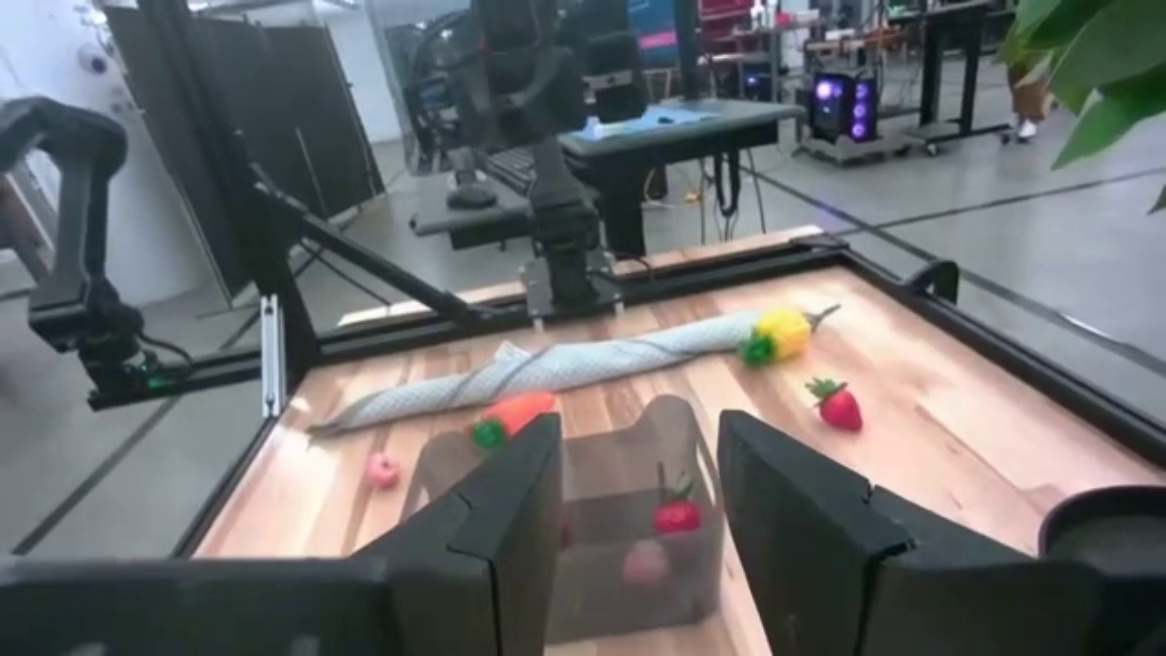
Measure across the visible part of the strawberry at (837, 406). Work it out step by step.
Actual span ≈ 4.6 cm
Opposite edges: (825, 380), (849, 431)
Span in the image = √((849 − 825)² + (431 − 380)²) = 56 px
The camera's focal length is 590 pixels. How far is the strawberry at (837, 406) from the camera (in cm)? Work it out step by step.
Distance from the camera = focal length × actual span ÷ span in the image = 590 × 4.6 ÷ 56 = 48.5 cm
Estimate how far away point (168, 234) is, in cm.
362.3
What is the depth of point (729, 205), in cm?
162.5
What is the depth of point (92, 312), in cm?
70.4
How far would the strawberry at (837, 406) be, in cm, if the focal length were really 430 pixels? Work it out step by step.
Distance from the camera = focal length × actual span ÷ span in the image = 430 × 4.6 ÷ 56 = 35.3 cm
